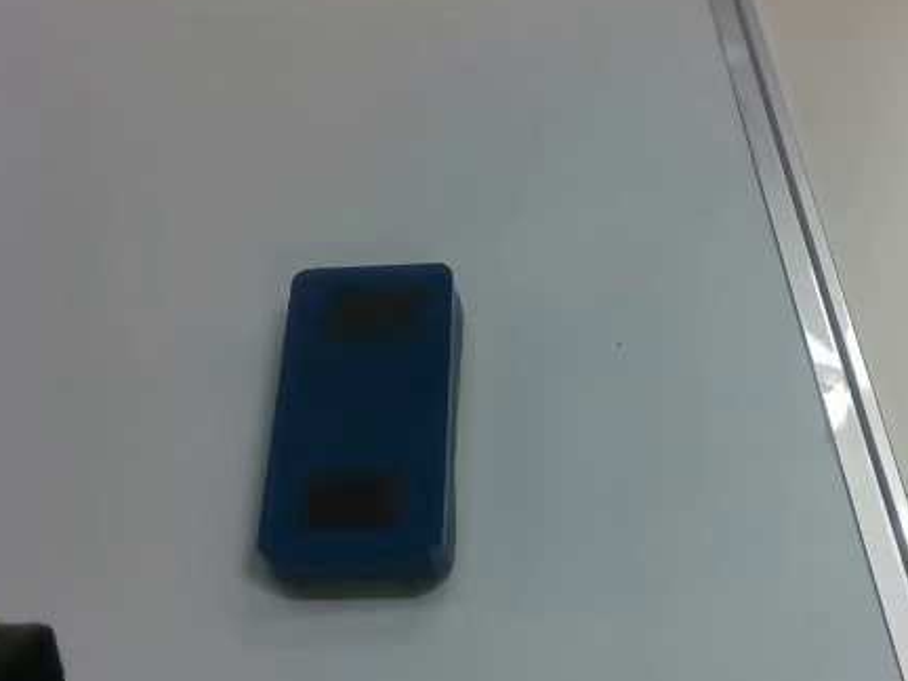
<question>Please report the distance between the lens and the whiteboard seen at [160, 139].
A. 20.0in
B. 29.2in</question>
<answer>A.</answer>
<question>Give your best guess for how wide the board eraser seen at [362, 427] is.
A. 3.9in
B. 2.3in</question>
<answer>B.</answer>
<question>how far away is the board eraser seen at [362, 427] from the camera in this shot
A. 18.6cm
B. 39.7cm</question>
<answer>B.</answer>
